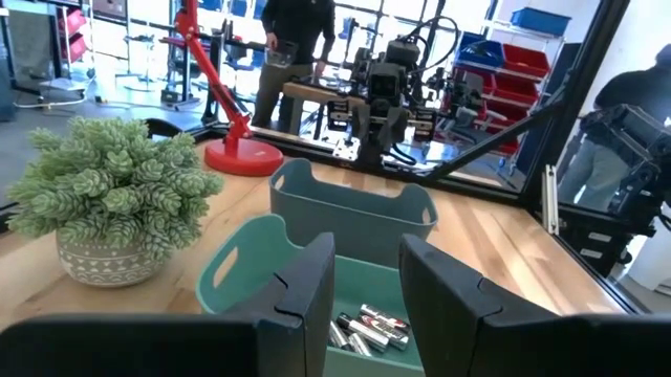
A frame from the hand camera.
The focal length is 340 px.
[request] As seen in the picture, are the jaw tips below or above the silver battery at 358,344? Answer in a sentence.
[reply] In the picture, the jaw tips are above the silver battery at 358,344.
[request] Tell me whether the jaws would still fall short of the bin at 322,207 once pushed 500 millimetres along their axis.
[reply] no
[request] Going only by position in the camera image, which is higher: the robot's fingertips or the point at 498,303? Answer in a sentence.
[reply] In the camera image, the robot's fingertips appear higher than the point at 498,303.
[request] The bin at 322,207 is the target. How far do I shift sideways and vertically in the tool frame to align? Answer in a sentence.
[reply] It's 30 millimetres left and 91 millimetres down in the gripper's frame.
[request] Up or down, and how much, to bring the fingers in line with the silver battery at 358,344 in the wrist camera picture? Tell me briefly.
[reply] I'd say 159 millimetres down.
